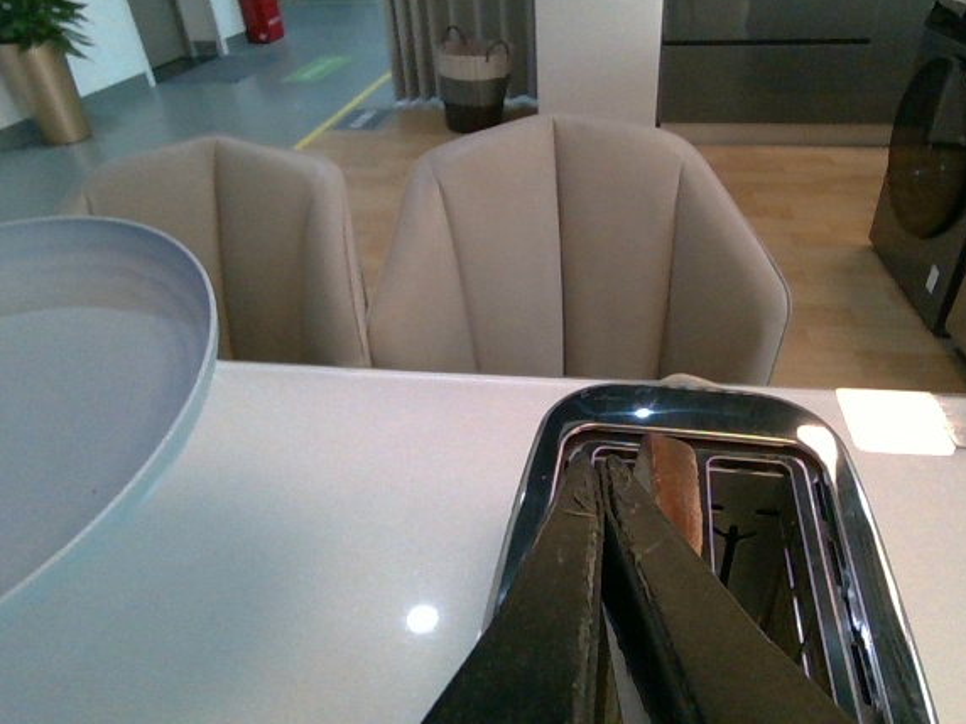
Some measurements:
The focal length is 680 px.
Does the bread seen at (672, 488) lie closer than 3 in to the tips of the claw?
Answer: No.
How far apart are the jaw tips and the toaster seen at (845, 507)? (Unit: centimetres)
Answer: The fingertips are 22.9 cm from the toaster seen at (845, 507).
